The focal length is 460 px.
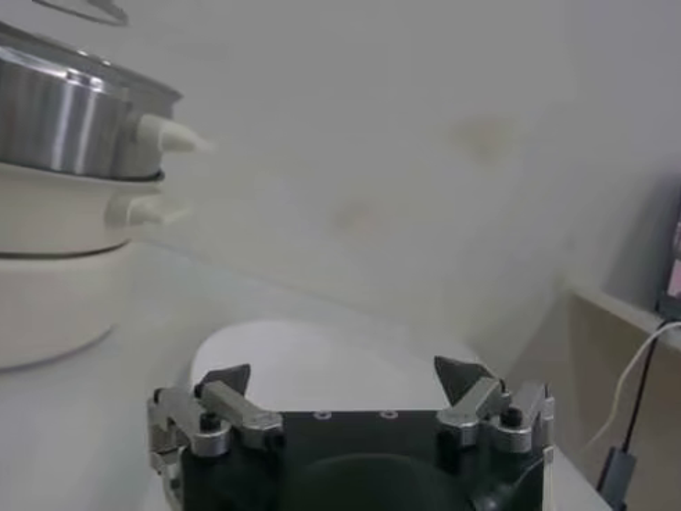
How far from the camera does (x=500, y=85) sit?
2.296 ft

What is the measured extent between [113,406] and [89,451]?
5.0 centimetres

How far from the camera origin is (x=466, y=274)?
0.758 metres

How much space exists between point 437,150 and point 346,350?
0.358 m

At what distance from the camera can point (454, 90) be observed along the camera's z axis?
695 millimetres

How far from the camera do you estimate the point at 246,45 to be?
657mm

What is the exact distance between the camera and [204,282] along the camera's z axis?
0.620 meters

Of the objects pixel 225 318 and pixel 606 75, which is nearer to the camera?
pixel 225 318

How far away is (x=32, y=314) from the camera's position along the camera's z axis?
302mm

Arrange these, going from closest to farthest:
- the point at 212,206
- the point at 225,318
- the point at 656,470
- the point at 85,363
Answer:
1. the point at 85,363
2. the point at 225,318
3. the point at 212,206
4. the point at 656,470

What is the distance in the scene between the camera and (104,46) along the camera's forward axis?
642mm

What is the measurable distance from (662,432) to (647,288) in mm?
283

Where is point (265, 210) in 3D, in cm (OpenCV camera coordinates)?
(-11.6, -6.9, 70.2)

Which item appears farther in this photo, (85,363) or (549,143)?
(549,143)

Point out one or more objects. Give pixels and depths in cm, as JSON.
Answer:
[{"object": "plate", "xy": [321, 361], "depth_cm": 48.8}]

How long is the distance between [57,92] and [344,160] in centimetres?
46.5

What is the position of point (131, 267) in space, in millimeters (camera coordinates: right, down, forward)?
(-191, 11, 408)

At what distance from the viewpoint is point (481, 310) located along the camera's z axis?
0.774m
